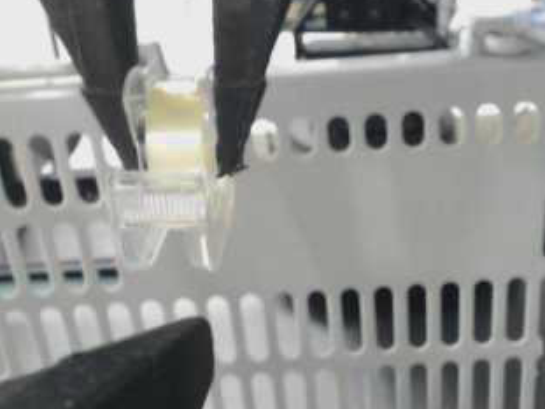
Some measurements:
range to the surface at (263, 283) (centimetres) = 41.0
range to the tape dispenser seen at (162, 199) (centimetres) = 26.8
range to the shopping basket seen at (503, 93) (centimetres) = 38.5
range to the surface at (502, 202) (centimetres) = 39.4
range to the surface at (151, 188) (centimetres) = 26.8
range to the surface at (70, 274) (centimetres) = 40.7
